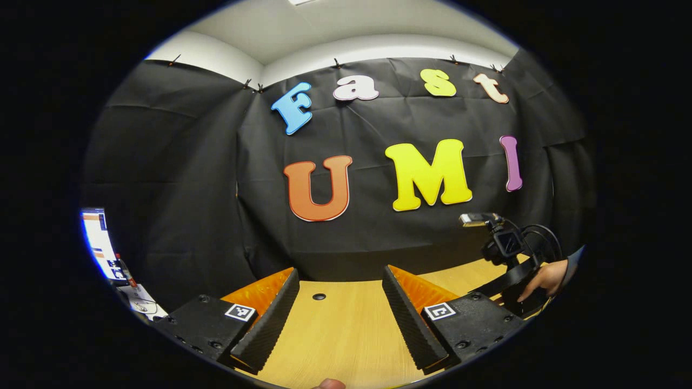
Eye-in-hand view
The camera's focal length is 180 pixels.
depth of point (417, 112)
Measure in metres. About 0.643 m
Which is the more faraway one, point (267, 229) or point (270, 86)? Point (270, 86)
what is distance of point (364, 135) to the camera
Measure in metres. About 0.680 m
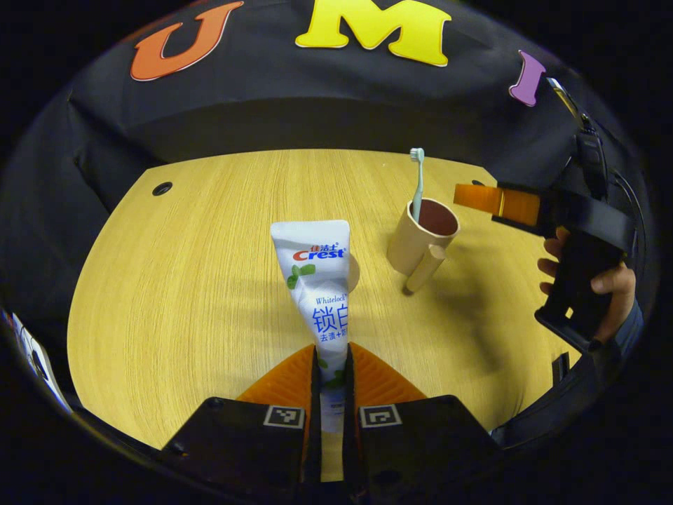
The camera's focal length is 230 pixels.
depth of point (493, 229)
Measure in metres. About 0.439 m
Which is the more faraway one, point (403, 334) or point (371, 133)? Point (371, 133)
what is distance of point (481, 140) to the camera
Measure in metres. About 0.517 m
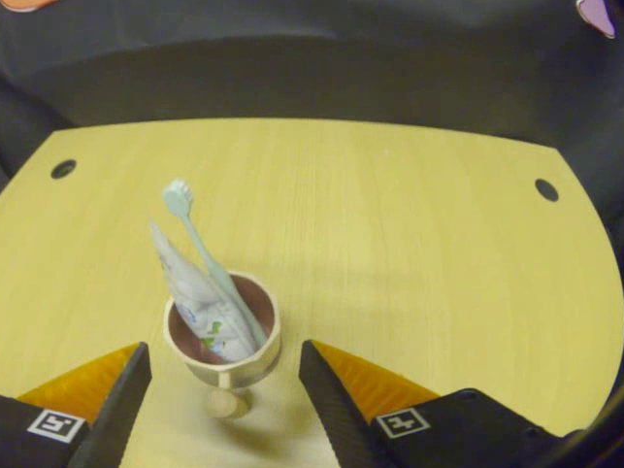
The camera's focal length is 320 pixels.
depth of point (129, 111)
Measure in metres. About 0.438 m
Which is the more faraway one, point (187, 373) or point (446, 259)? Point (446, 259)
what is distance of point (42, 83) to the camera
Measure in metres. About 0.354 m
